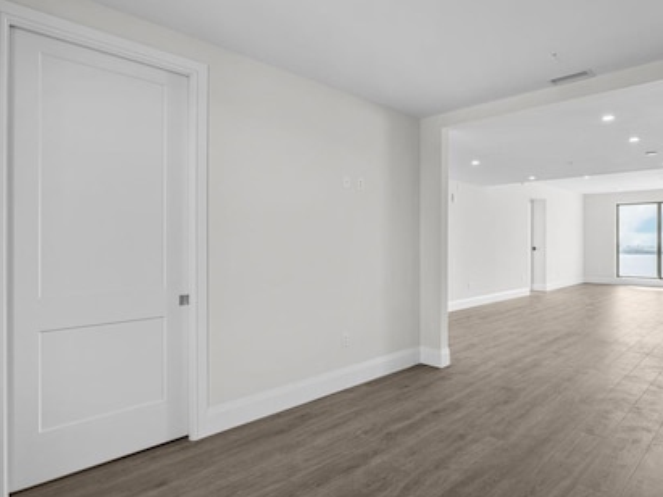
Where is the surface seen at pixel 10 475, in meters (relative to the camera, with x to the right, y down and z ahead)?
(-1.59, 1.16, 2.50)

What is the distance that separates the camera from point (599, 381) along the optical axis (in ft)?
11.9

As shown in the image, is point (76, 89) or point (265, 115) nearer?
point (76, 89)

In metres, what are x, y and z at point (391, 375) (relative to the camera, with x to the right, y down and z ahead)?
(0.61, 1.25, 4.24)

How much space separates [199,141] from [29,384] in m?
1.67

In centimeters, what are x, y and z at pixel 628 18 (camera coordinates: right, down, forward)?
(175, -135, 237)

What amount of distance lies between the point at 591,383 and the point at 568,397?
0.50 m

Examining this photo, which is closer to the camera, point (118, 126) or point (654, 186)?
point (118, 126)

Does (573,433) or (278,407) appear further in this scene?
(278,407)

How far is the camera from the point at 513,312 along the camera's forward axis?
765cm

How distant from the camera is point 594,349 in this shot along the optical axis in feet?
15.5

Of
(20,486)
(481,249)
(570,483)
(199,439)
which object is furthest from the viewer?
(481,249)

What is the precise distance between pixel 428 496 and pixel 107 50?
3031mm

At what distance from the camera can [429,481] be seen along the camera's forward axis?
2.26 metres

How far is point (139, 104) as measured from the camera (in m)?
2.95

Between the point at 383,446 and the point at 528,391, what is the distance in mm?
1577

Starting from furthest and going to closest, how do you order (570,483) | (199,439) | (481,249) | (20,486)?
1. (481,249)
2. (199,439)
3. (20,486)
4. (570,483)

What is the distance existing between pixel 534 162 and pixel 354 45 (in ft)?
14.8

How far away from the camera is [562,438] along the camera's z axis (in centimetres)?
261

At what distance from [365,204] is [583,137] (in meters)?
2.98

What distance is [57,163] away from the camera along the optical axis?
2.67 m

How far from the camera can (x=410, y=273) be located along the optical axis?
4553 mm

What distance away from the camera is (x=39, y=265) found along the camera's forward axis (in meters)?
2.61
